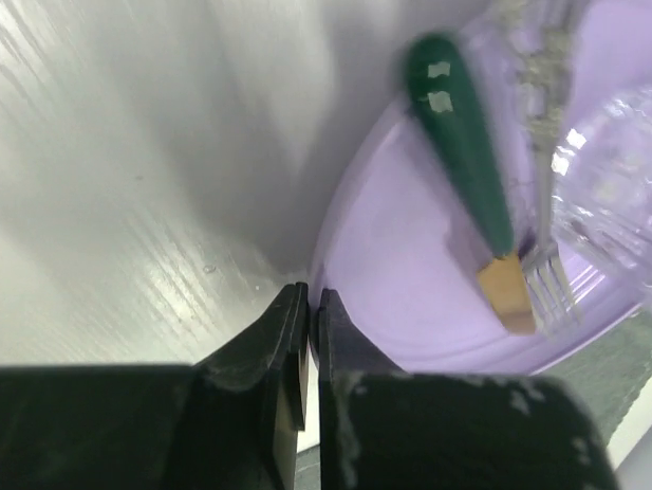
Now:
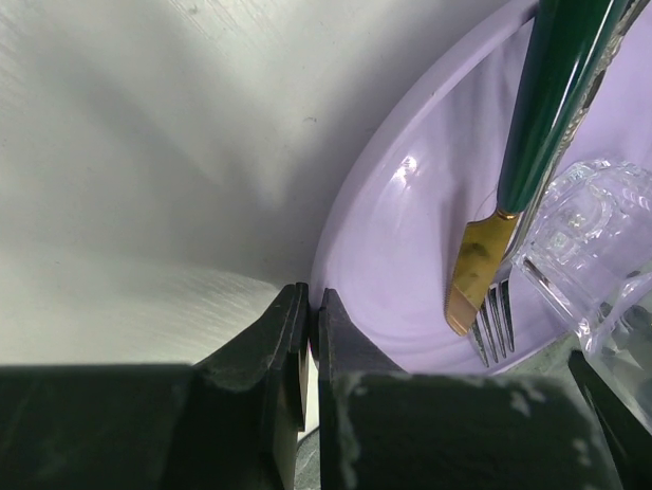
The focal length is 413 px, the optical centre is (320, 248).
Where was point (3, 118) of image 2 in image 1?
out of view
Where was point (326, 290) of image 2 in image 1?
on the gripper
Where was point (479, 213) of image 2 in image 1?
hidden
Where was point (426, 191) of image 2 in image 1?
hidden
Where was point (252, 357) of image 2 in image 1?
on the gripper
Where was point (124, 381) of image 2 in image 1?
on the gripper
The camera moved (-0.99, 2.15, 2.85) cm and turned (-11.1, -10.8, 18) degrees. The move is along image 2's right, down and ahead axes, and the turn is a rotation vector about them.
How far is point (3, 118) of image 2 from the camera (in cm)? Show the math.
In image 1: out of view, so can't triangulate
Estimated depth: about 8.6 cm
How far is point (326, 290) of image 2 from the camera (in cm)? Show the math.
In image 1: it moves with the camera, so can't triangulate
Estimated depth: about 13.2 cm
